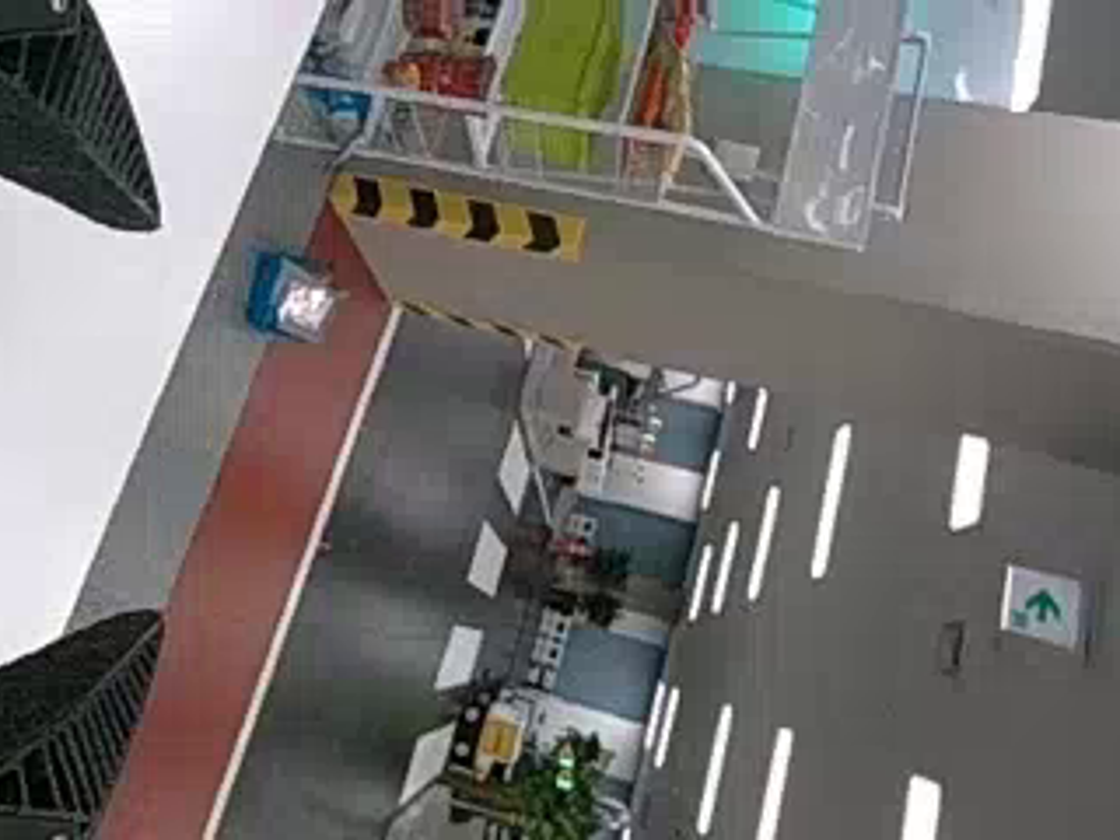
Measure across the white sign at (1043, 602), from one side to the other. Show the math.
Actual span ≈ 21.4 cm
Edge pixels: (1036, 638), (1050, 576)
Span in the image = √((1050 − 1036)² + (638 − 576)²) = 64 px
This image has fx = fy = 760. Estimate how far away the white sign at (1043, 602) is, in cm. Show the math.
Distance = focal length × actual span / span in the image = 760 × 21.4 / 64 = 254.1 cm
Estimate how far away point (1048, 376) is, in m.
2.077
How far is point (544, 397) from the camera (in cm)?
722.0
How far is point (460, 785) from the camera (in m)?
7.664
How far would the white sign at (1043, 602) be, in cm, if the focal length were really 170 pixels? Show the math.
Distance = focal length × actual span / span in the image = 170 × 21.4 / 64 = 56.8 cm
